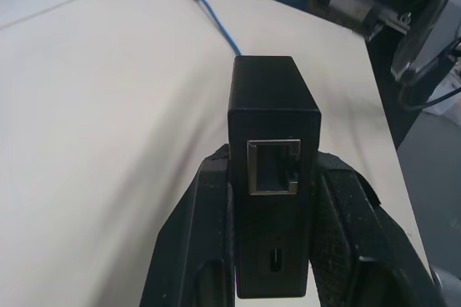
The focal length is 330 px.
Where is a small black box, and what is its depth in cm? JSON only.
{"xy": [274, 116], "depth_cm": 7.2}
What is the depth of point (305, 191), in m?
0.075
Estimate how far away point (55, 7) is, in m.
0.336
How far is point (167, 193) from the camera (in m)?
0.200
